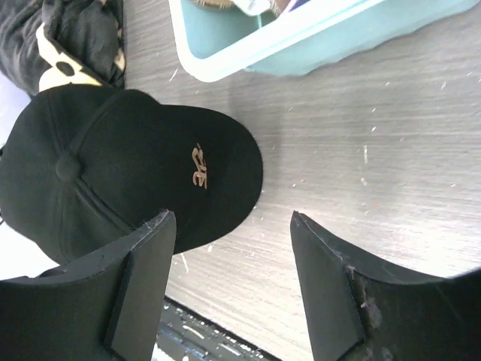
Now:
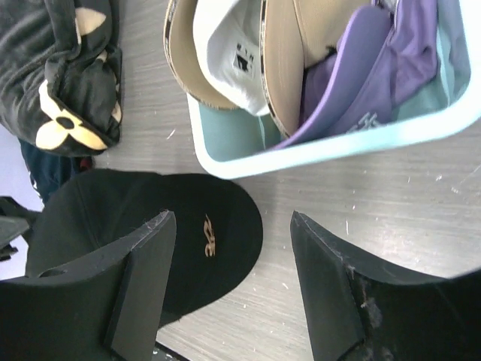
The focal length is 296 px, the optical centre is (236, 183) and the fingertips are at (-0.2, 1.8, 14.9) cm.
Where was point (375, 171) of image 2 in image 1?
[400, 80]
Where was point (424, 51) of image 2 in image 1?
out of view
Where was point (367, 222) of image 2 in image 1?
[390, 145]
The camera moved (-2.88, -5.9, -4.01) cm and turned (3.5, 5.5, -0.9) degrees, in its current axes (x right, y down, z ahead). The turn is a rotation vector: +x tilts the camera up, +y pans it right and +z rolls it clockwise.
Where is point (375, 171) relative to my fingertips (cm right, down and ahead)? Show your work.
Same point in image 1: (400, 80)
Lens distortion: small
Corrected for the turn = (400, 80) rotated by (-3.5, -5.5, 0.9) degrees = (363, 106)
Disparity in y = 106 - 171 = -65 px
Pixels from centre = 106 - 183 = -77 px
Depth = (focal length * move down - pixels from centre * move ahead) / disparity = (296 * (-5.9) - (-77) * (-4.01)) / (-65) = (-1746.4 - 308.77) / (-65) = -2055.17 / (-65) = 31.6 cm
Right of the camera ~ 15.0 cm
Down from the camera ~ -1.4 cm
Offset = (right, down, depth) - fingertips = (15.0, -1.4, 31.6) - (-0.2, 1.8, 14.9) = (15.2, -3.2, 16.7) cm
Would closing now pinch that exact spot? no
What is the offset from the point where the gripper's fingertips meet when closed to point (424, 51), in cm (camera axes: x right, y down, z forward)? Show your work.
Same point in image 1: out of view, so can't triangulate
Depth ~ 25.7 cm
Right of the camera ~ 16.5 cm
Down from the camera ~ -11.6 cm
Offset = (right, down, depth) - fingertips = (16.5, -11.6, 25.7) - (-0.2, 1.8, 14.9) = (16.7, -13.4, 10.8) cm
Would closing now pinch that exact spot? no
